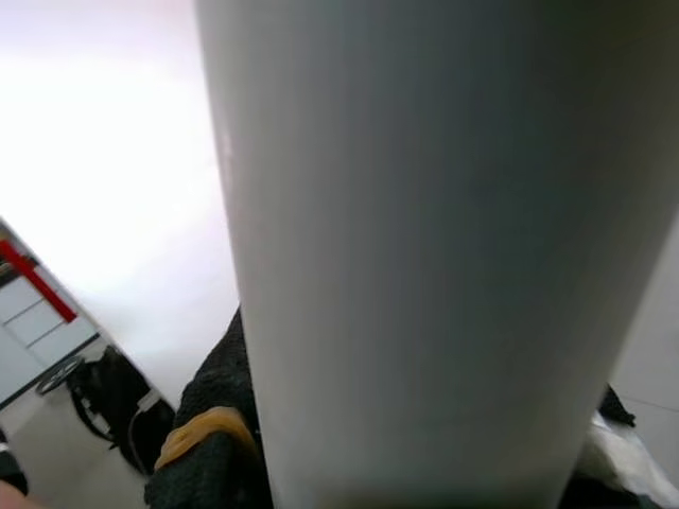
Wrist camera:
closer to camera (pixel (x=529, y=200) vs pixel (x=250, y=436)) = pixel (x=529, y=200)
pixel (x=229, y=405) or pixel (x=536, y=116) nearer camera = pixel (x=536, y=116)
distance from pixel (x=536, y=116) to pixel (x=243, y=448) = 5.7 centimetres
